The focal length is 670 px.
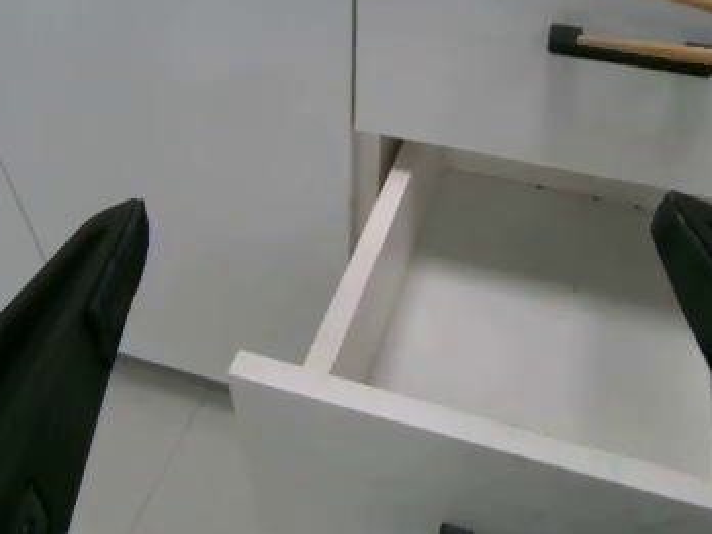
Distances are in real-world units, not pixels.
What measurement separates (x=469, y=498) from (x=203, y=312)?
0.441 meters

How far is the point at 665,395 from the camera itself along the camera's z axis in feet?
1.886

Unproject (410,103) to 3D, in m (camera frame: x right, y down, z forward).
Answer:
(0.041, -0.123, 0.506)

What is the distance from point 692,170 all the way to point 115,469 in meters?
0.751

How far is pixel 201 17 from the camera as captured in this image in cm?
50.6

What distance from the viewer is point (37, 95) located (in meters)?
0.612

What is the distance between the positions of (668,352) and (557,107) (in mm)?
269

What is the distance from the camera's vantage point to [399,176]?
554mm

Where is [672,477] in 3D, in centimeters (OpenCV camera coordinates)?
(16.1, 10.8, 34.4)

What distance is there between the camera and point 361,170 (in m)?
0.568

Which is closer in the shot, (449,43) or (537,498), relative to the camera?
(537,498)

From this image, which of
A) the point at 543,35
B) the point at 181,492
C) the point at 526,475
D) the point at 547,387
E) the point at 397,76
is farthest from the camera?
the point at 181,492

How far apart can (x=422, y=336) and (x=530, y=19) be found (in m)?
0.291

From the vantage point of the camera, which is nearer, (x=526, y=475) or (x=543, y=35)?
(x=526, y=475)

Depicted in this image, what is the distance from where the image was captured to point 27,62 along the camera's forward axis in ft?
1.931

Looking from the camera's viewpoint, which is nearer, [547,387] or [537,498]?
[537,498]

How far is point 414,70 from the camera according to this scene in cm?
48.7

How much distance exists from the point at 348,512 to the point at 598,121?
1.053ft

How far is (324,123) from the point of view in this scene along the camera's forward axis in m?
0.539

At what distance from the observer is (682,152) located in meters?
0.471

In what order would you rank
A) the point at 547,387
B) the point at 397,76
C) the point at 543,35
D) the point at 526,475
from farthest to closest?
the point at 547,387 → the point at 397,76 → the point at 543,35 → the point at 526,475

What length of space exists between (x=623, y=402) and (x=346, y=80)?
0.352 meters

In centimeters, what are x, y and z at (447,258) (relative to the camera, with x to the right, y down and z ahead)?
(9.1, -0.8, 67.4)
